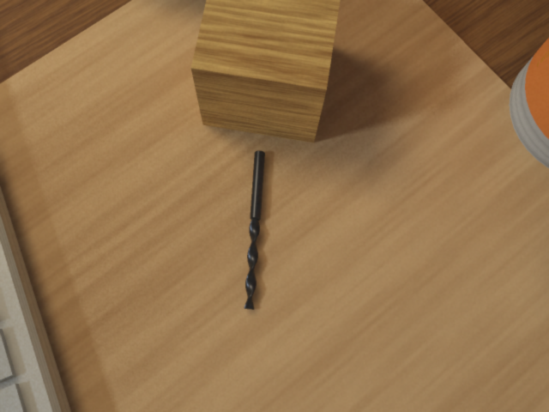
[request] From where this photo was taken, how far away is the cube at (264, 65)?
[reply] 0.193 meters
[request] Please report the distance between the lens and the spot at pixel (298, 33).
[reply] 0.197 meters
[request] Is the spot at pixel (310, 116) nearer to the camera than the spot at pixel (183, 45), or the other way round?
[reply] the spot at pixel (310, 116)
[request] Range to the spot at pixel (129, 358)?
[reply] 0.208 meters
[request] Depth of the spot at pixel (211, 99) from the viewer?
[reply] 0.212 meters
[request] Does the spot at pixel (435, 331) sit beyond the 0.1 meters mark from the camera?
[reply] yes
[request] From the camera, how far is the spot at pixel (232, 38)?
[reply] 0.195 meters
